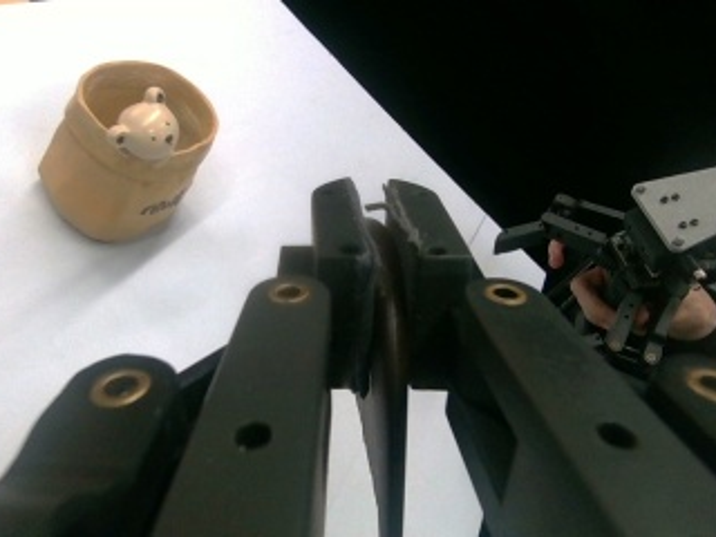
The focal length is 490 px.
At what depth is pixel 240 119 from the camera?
41.8 cm

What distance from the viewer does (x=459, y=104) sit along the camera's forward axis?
3.587 ft

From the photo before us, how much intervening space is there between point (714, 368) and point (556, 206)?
1.178ft

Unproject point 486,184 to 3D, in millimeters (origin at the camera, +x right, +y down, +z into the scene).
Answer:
(313, -205, 1197)

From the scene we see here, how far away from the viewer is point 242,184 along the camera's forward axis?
379 millimetres

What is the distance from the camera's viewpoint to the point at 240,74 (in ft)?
1.48

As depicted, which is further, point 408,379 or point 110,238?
point 110,238

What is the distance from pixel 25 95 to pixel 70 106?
0.325 feet

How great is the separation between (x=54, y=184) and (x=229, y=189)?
0.423 feet

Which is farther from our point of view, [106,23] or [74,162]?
[106,23]

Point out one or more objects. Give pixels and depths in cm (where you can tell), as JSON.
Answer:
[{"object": "cup", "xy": [126, 153], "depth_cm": 22.8}, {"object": "comb", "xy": [381, 437]}]

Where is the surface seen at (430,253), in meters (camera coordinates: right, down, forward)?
(0.013, -0.003, 0.086)

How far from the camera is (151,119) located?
221 mm

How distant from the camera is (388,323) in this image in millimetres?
89

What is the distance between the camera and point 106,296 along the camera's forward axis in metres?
0.27

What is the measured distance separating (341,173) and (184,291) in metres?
0.22

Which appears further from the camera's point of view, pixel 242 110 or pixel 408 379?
pixel 242 110

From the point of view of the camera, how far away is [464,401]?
0.08 meters
